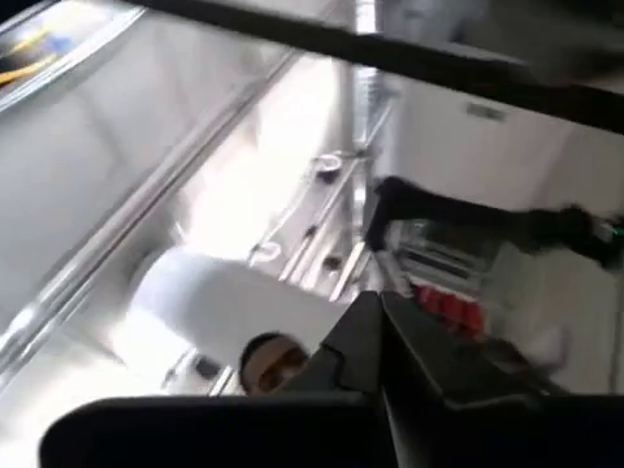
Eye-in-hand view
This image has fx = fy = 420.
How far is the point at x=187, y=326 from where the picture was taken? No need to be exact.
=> The point at x=187, y=326 sits about 272 centimetres away.
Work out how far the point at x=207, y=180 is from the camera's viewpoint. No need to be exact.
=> 312 centimetres, roughly.
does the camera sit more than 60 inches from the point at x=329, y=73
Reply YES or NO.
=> YES
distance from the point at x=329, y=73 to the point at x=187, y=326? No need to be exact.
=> Roughly 261 centimetres.
